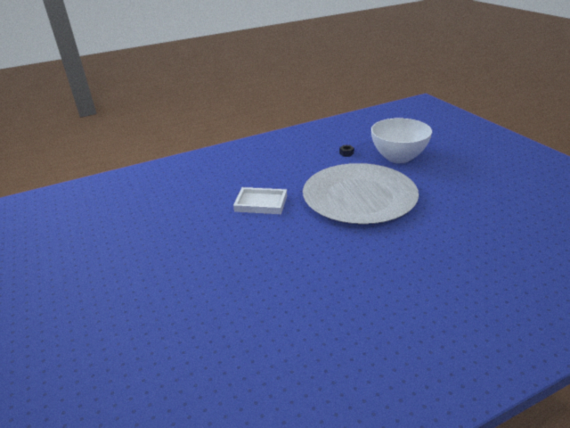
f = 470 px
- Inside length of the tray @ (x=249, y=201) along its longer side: 9 centimeters
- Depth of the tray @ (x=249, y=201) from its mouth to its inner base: 1 centimeter
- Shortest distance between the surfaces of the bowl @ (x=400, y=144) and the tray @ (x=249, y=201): 25 centimeters
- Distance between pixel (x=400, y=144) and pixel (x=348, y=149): 16 centimeters
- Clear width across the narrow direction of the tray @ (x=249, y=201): 6 centimeters
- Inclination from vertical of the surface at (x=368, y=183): 88°
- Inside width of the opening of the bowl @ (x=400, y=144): 14 centimeters
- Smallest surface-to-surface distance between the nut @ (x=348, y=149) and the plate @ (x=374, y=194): 7 centimeters
